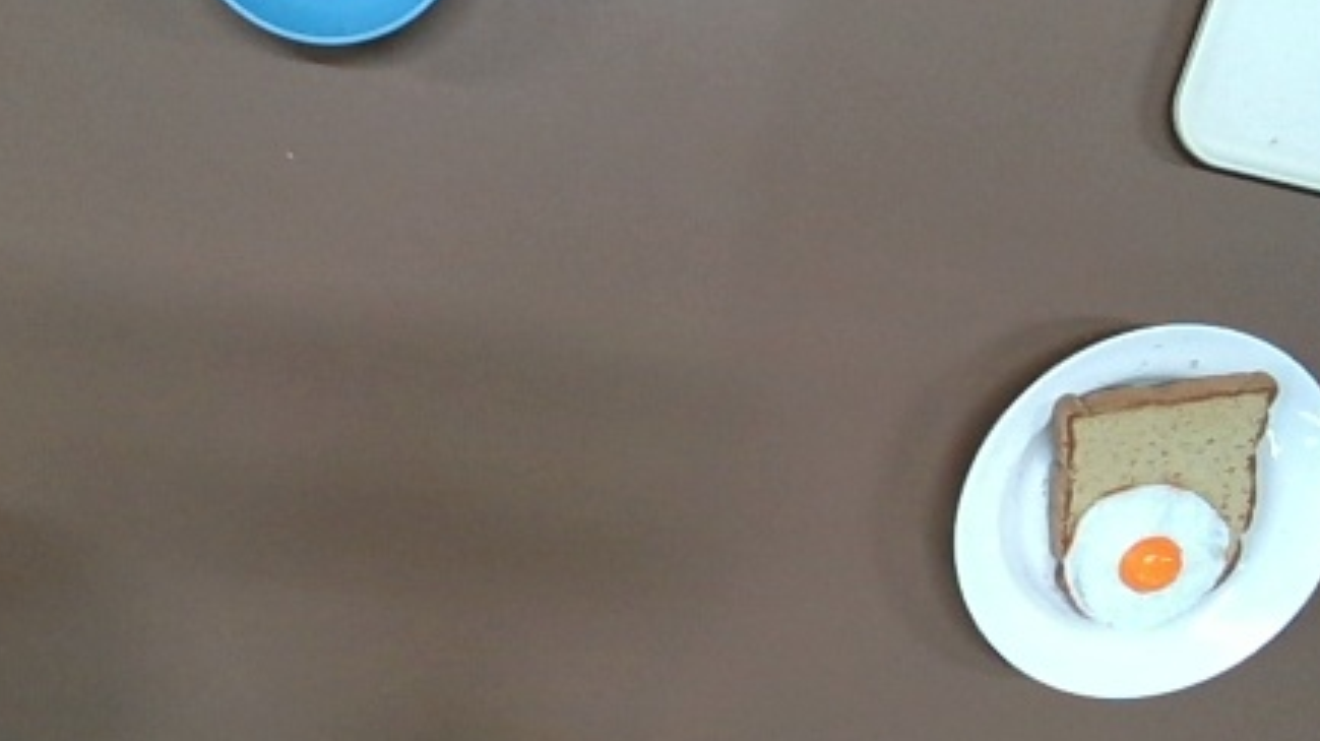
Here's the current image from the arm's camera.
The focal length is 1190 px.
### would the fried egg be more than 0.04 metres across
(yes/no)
yes

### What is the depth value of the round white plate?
0.678 metres

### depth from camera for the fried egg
0.655 metres

